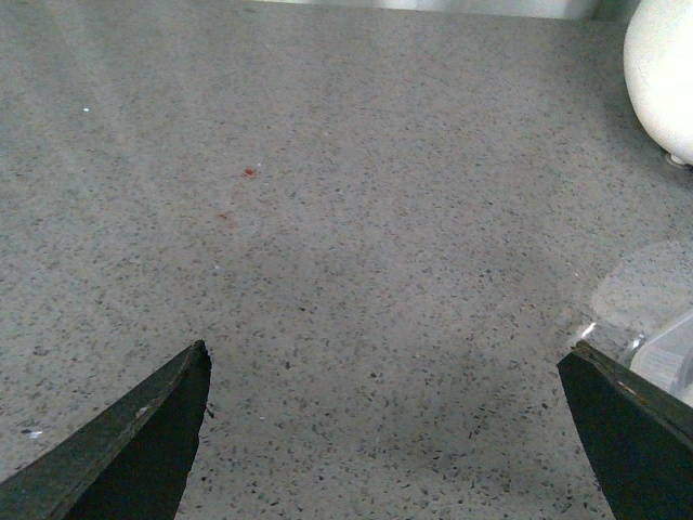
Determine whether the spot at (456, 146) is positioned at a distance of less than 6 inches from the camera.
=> No
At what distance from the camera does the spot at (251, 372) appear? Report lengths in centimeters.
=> 21.5 centimeters
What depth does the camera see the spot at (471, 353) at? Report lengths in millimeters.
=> 218 millimeters
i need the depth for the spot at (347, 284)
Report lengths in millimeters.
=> 247 millimeters
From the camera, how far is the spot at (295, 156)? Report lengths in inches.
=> 12.7 inches
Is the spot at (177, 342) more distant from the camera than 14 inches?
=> No
